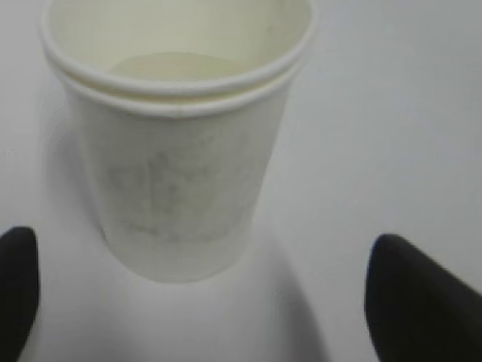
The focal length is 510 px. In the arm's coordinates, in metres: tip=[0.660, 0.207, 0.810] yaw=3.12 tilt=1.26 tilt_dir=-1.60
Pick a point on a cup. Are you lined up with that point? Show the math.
Cup: at (177, 127)
Spot straight below the gripper: (202, 340)
Offset right in the picture ≈ -0.008 m
Offset up in the picture ≈ 0.009 m
Picture right, in the arm's axes = (cos(yaw), sin(yaw)) = (cos(3.12), sin(3.12)) = (-1.000, 0.022)
Picture up, in the arm's axes = (-sin(yaw), cos(yaw)) = (-0.022, -1.000)
Move = offset right * picture right + offset up * picture up = -0.008 * (-1.000, 0.022) + 0.009 * (-0.022, -1.000) = (0.008, -0.009) m
New position = tip + move = (0.660, 0.207) + (0.008, -0.009) = (0.668, 0.198) m
Length of the move = sqrt(0.008^2 + (-0.009)^2) = 0.012 m
Lined up (within 0.02 m)? 0.012 < 0.02, so yes
